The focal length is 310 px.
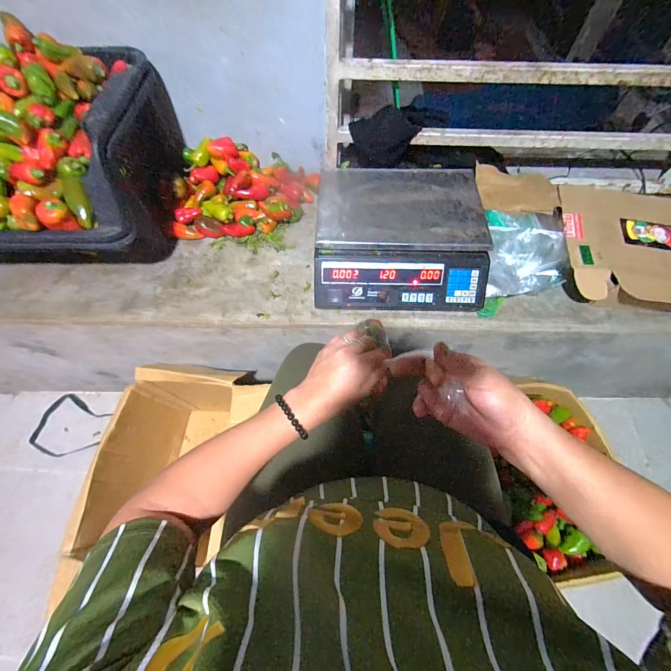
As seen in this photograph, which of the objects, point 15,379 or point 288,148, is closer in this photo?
point 288,148

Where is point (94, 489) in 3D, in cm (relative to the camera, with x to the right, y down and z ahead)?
(-49.7, 31.7, 63.5)

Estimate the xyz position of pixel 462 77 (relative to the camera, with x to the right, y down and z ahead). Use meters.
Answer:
(0.247, -0.503, 0.598)

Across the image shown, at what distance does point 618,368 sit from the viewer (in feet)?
2.597

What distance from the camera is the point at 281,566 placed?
0.211 meters

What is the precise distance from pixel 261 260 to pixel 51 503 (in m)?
0.941

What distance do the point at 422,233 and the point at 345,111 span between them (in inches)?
14.53

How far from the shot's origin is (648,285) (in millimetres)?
654

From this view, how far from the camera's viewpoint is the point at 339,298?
2.015 ft

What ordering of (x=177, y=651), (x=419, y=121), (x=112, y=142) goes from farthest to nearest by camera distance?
1. (x=419, y=121)
2. (x=112, y=142)
3. (x=177, y=651)

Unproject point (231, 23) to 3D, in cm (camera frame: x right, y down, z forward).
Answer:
(-19.0, -56.8, 56.0)

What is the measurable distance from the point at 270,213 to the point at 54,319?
1.724 ft

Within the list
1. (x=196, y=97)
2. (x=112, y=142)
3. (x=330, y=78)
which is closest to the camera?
(x=112, y=142)

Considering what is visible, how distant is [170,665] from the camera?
162 mm

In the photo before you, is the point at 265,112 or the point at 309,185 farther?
the point at 309,185

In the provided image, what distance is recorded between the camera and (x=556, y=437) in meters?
0.276

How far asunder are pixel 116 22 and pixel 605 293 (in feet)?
3.452

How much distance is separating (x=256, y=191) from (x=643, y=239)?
0.863 m

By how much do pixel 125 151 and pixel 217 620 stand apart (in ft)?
2.170

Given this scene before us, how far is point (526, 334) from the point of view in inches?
25.70

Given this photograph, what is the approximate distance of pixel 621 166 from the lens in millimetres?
860

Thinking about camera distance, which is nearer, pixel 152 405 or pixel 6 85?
pixel 6 85

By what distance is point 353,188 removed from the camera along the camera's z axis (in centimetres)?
62.7
